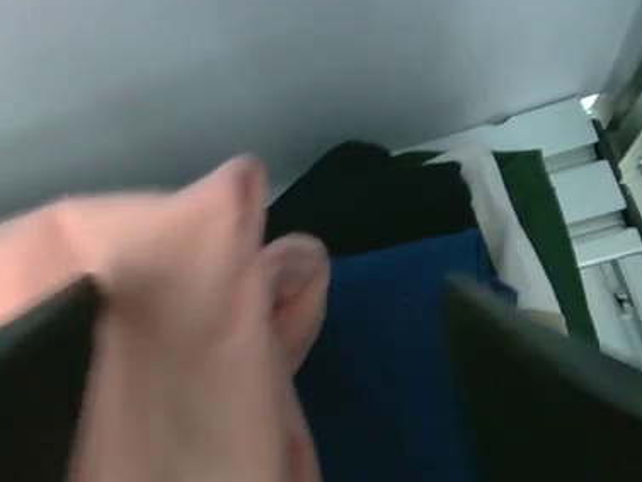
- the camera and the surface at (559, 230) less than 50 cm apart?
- yes
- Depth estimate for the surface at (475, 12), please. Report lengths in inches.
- It's 7.7 in away.
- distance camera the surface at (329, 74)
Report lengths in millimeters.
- It's 207 mm away.
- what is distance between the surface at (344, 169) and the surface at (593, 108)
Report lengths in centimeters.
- Roughly 11.1 cm.
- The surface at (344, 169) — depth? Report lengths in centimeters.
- Roughly 24.7 cm.
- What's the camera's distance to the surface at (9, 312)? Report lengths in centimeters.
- About 15.1 cm.
